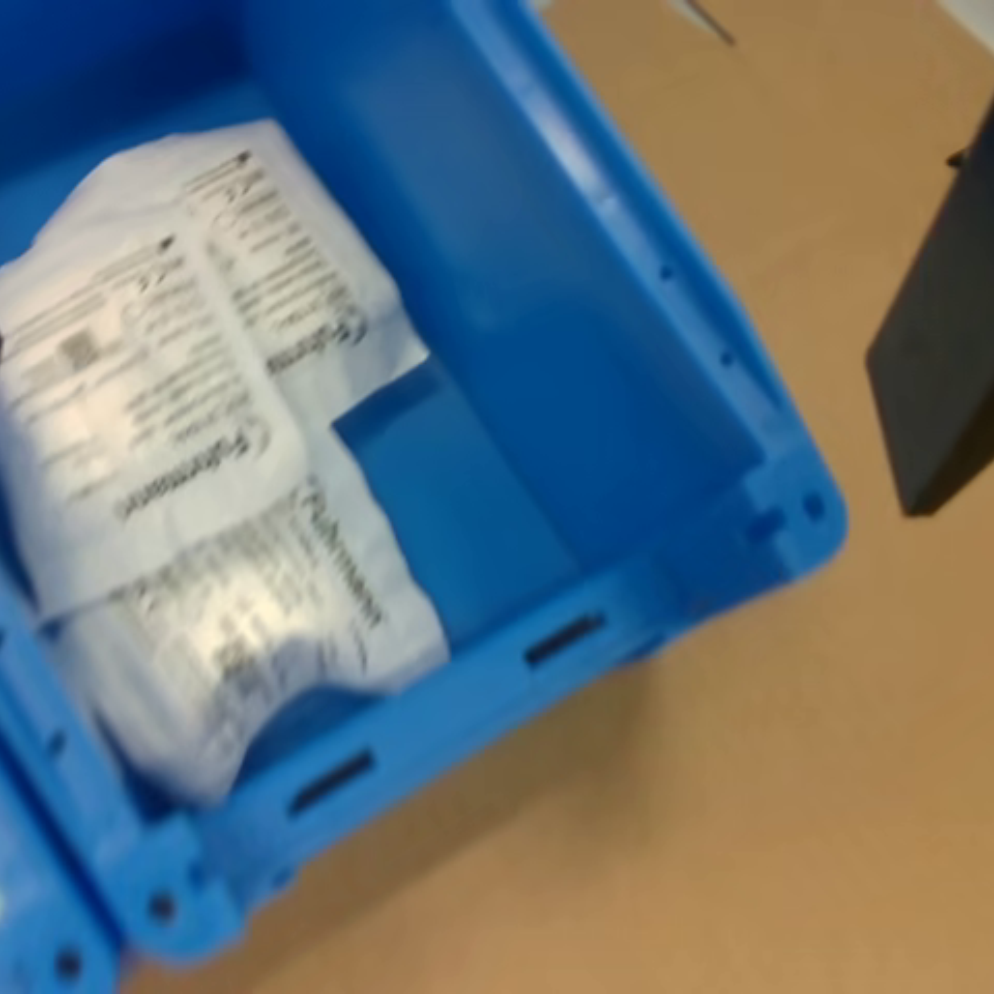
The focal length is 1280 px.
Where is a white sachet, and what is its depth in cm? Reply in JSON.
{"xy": [317, 301], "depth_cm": 32.8}
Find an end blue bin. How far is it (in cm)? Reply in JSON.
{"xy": [599, 475], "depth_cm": 30.3}
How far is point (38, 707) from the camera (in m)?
0.20
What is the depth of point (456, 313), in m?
0.33
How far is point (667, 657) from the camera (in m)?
0.34
